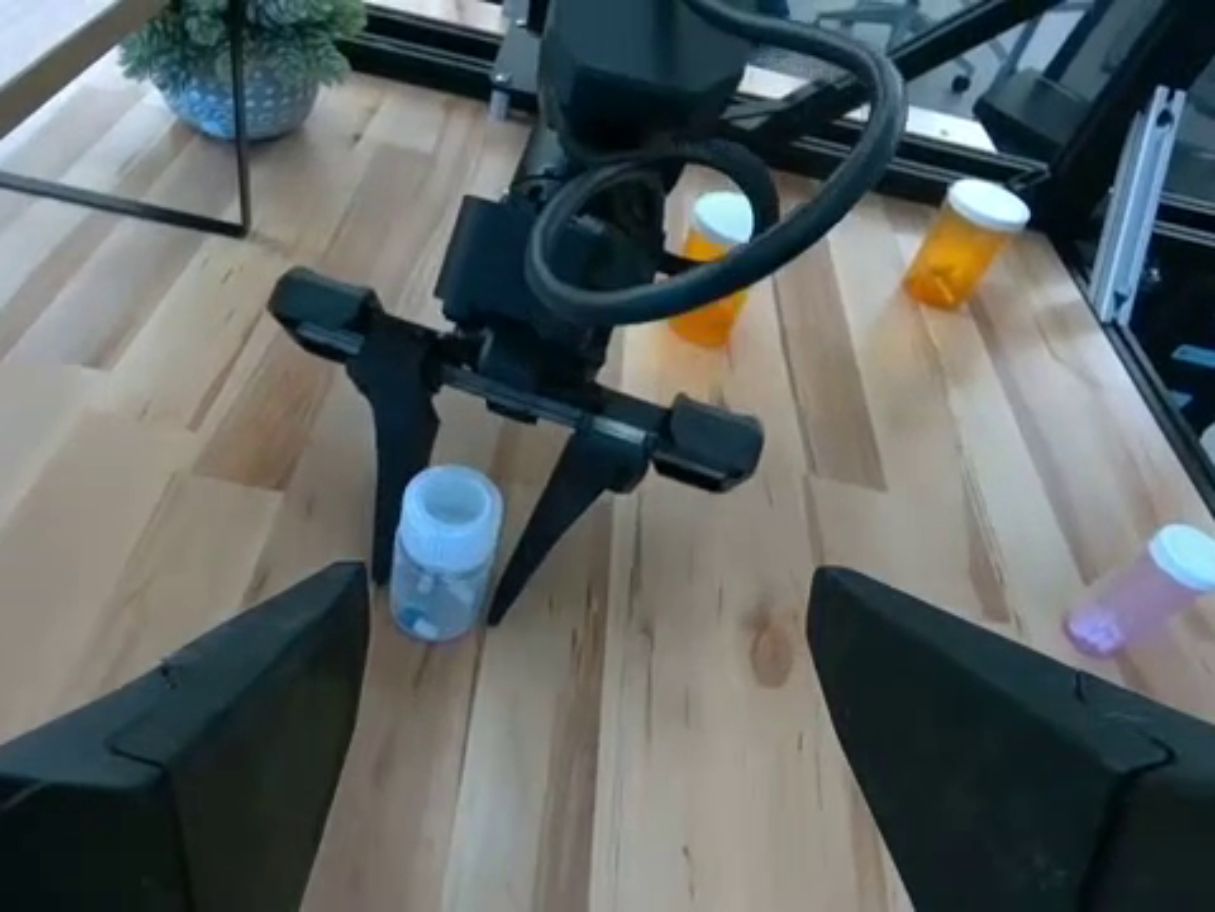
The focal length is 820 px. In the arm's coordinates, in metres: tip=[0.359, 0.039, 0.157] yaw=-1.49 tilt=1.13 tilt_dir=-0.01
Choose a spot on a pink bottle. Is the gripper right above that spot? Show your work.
Pink bottle: at (1180, 568)
Where the gripper would land: below the picture
Error right in the picture ≈ 0.262 m
Error up in the picture ≈ 0.125 m
Picture right, in the arm's axes = (cos(yaw), sin(yaw)) = (cos(-1.49), sin(-1.49)) = (0.081, -0.997)
Picture up, in the arm's axes = (-sin(yaw), cos(yaw)) = (0.997, 0.081)
Move = error right * picture right + error up * picture up = 0.262 * (0.081, -0.997) + 0.125 * (0.997, 0.081) = (0.146, -0.251) m
Goal = tip + move = (0.359, 0.039) + (0.146, -0.251) = (0.505, -0.212) m
Distance to move = sqrt(0.146^2 + (-0.251)^2) = 0.290 m
Lined up (within 0.02 m)? 0.290 >= 0.02, so no
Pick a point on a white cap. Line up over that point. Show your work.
White cap: at (451, 520)
Where the gripper would land: below the picture
Error right in the picture ≈ -0.017 m
Error up in the picture ≈ 0.114 m
Picture right, in the arm's axes = (cos(yaw), sin(yaw)) = (cos(-1.49), sin(-1.49)) = (0.081, -0.997)
Picture up, in the arm's axes = (-sin(yaw), cos(yaw)) = (0.997, 0.081)
Move = error right * picture right + error up * picture up = -0.017 * (0.081, -0.997) + 0.114 * (0.997, 0.081) = (0.112, 0.026) m
Goal = tip + move = (0.359, 0.039) + (0.112, 0.026) = (0.471, 0.065) m
Distance to move = sqrt(0.112^2 + 0.026^2) = 0.115 m
Lined up before moving (within 0.02 m)? 0.115 >= 0.02, so no
